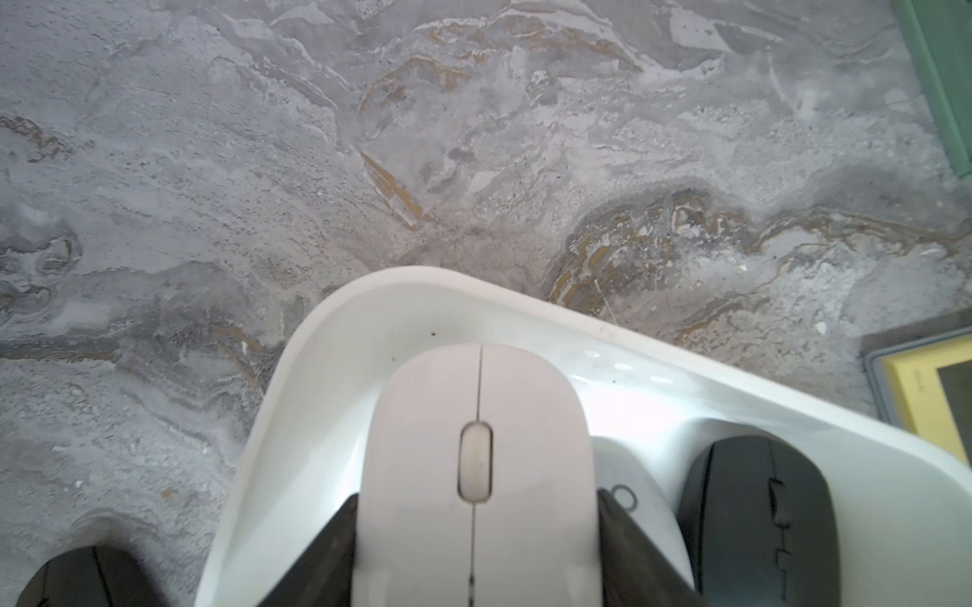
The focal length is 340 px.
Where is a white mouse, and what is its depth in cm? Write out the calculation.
Location: (477, 498)
Opposite edges: (362, 475), (594, 475)
Apparent size = 594 − 362 = 232 px
True size ≈ 5.1 cm
Depth = focal length × true size ÷ apparent size = 340 × 5.1 ÷ 232 = 7.5 cm
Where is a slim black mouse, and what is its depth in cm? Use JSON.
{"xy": [757, 523], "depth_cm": 13.8}
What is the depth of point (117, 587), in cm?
15.8
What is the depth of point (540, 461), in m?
0.075
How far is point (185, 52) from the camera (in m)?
0.194
